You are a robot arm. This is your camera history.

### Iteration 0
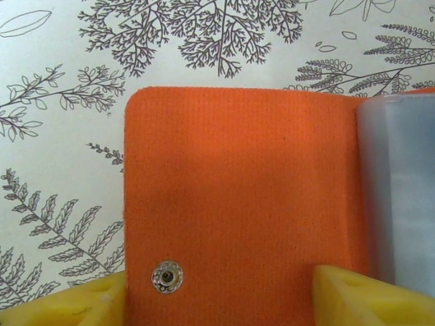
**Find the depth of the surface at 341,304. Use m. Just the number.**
0.070

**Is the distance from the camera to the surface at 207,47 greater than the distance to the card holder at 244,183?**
yes

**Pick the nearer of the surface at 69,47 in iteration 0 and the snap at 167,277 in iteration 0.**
snap at 167,277 in iteration 0


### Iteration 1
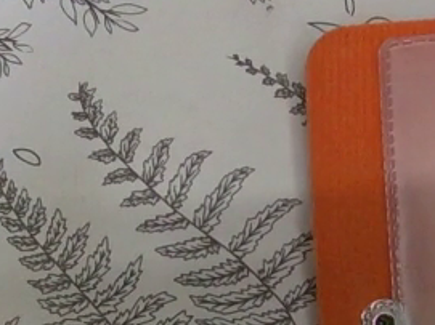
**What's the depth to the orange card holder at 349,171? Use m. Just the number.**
0.103

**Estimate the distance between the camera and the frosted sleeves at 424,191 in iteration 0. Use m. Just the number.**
0.088


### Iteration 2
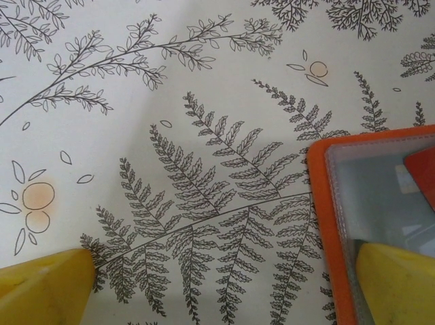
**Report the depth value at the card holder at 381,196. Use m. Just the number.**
0.100

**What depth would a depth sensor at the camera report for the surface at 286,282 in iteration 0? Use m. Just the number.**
0.087

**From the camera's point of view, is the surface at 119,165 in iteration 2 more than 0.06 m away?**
yes


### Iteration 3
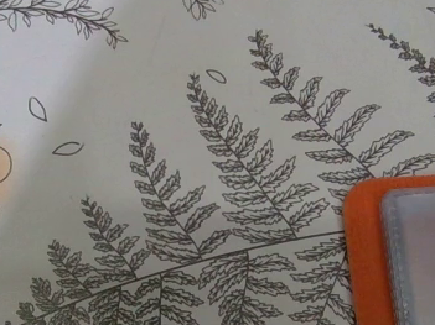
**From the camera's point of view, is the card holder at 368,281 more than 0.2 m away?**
no

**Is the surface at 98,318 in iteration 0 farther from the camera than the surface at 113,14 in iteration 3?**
no

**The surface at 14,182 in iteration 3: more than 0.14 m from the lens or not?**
no

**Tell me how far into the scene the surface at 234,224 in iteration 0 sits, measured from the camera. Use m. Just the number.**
0.087

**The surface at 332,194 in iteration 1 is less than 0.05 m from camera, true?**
no

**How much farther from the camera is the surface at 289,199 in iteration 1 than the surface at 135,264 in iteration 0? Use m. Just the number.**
0.026

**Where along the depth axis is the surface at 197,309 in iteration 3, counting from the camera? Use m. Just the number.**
0.101

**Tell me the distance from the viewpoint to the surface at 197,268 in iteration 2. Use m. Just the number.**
0.100

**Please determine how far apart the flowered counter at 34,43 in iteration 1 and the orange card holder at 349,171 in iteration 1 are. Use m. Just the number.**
0.061

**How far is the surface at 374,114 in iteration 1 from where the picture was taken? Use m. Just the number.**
0.105

